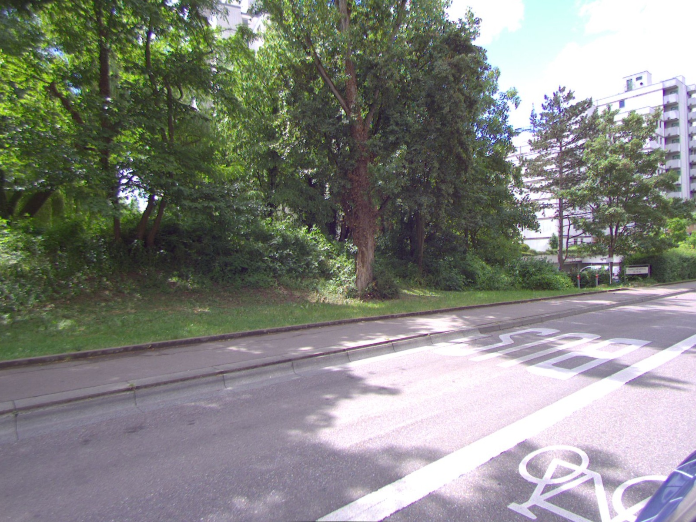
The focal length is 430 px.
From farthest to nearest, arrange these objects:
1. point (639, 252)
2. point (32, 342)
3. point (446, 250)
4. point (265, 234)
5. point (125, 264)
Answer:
point (639, 252) > point (446, 250) > point (265, 234) > point (125, 264) > point (32, 342)

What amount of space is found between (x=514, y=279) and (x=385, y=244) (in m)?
6.57

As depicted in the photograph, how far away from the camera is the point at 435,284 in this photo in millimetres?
19085

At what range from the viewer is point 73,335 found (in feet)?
23.3

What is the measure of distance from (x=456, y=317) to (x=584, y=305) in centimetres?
502

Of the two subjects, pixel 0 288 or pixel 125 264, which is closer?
pixel 0 288

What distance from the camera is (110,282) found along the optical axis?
11.1 meters

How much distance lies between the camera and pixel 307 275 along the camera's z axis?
14655 mm

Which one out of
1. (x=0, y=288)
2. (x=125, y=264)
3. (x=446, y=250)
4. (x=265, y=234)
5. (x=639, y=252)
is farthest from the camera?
(x=639, y=252)

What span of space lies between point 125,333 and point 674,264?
1150 inches

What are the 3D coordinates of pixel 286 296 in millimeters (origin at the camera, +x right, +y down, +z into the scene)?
(-1823, 1015, 12767)

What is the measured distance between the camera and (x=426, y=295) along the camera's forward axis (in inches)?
578

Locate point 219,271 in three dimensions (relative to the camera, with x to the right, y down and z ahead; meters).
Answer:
(-3.93, 0.31, 13.16)

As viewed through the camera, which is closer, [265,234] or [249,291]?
[249,291]

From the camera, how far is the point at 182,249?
13.8 meters

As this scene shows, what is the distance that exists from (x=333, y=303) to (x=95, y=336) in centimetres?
599

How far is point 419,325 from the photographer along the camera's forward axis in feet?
28.5

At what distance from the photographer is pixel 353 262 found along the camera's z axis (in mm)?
15068

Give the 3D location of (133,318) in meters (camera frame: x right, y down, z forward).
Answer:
(-4.49, 1.16, 9.00)

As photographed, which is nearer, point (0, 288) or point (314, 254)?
point (0, 288)

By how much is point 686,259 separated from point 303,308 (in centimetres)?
2810

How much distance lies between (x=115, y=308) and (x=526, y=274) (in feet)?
60.1

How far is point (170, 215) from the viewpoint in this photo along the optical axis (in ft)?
50.9
